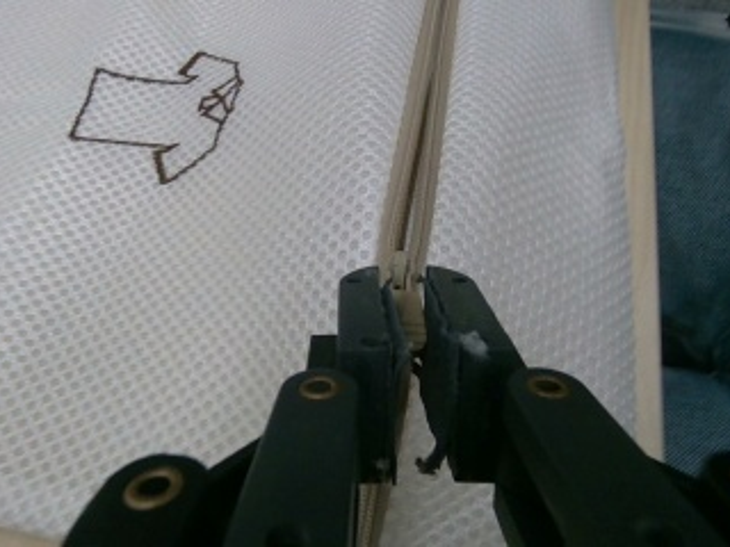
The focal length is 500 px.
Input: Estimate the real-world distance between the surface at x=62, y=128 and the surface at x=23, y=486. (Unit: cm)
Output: About 13.1 cm.
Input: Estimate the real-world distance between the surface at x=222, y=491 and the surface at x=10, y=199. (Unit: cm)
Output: About 16.8 cm.
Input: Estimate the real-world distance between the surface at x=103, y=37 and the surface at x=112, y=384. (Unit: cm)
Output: About 15.4 cm.
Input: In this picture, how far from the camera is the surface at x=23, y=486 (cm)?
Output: Somewhere near 13.6 cm.
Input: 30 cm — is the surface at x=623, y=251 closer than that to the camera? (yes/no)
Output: yes
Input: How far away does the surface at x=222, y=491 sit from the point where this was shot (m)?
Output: The surface at x=222, y=491 sits about 0.063 m away.
